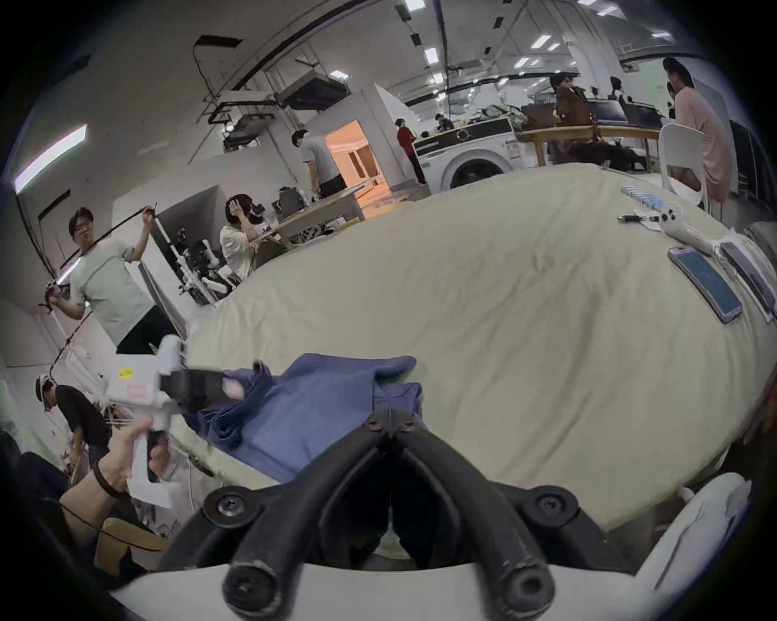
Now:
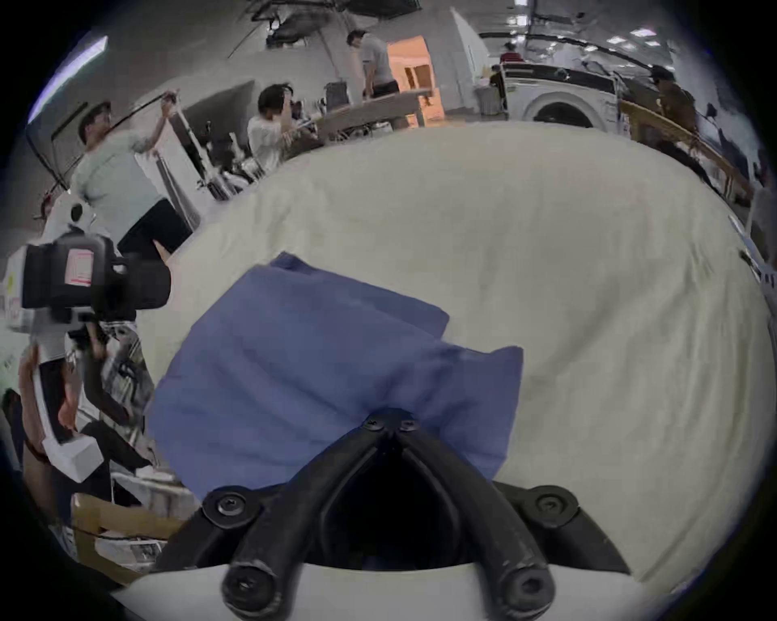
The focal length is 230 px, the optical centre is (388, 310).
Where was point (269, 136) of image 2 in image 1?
[239, 245]
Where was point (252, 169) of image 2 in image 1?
[227, 274]
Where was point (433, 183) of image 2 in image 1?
[347, 288]
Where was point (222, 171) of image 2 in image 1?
[201, 277]
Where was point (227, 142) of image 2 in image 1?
[201, 247]
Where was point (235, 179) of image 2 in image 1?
[214, 284]
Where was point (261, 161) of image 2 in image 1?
[235, 267]
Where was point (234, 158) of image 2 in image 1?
[209, 263]
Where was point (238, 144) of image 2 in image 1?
[212, 251]
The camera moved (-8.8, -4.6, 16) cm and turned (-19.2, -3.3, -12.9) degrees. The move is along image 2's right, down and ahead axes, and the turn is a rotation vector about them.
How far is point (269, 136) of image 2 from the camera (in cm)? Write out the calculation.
In image 1: (239, 245)
Lens distortion: too large to triangulate
Depth by eye ~ 115.9 cm
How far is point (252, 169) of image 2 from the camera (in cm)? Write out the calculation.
In image 1: (227, 274)
Lens distortion: too large to triangulate
Depth by eye ~ 157.0 cm
